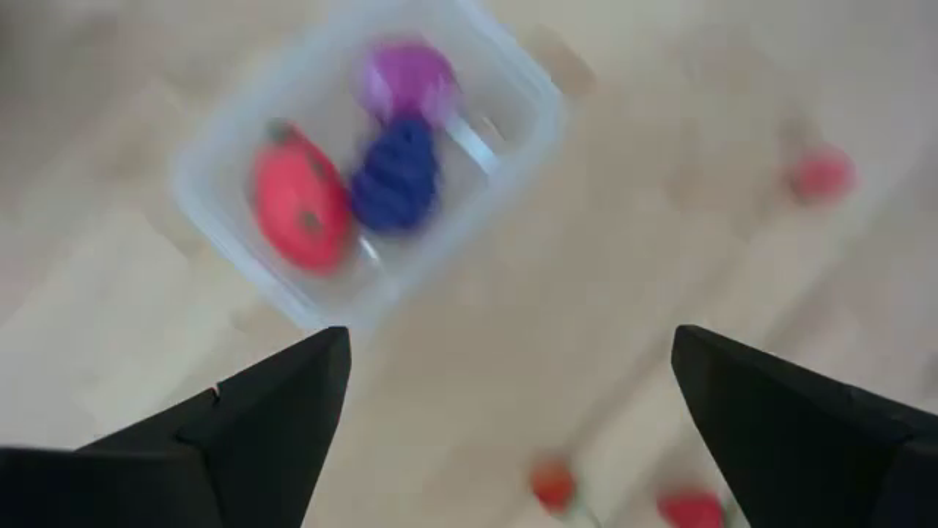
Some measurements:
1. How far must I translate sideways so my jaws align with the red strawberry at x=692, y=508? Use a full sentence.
The lateral offset of the red strawberry at x=692, y=508 from the gripper fingertips is 4.5 inches to the right.
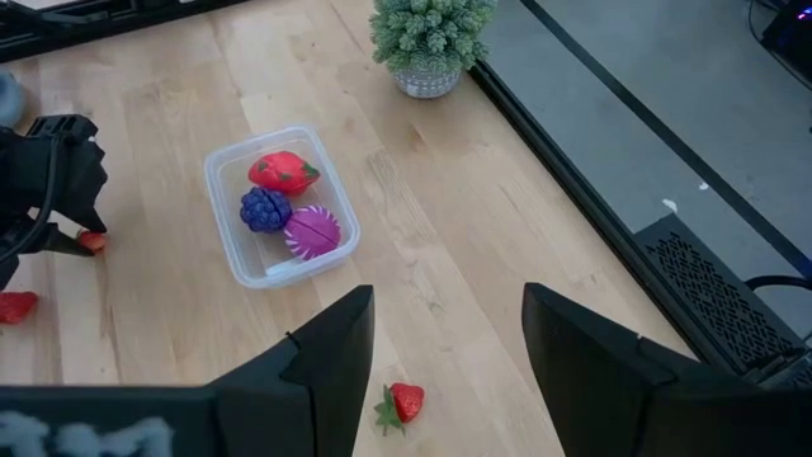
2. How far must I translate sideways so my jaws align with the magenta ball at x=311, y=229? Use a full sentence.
The lateral offset of the magenta ball at x=311, y=229 from the gripper fingertips is 4.1 inches to the left.
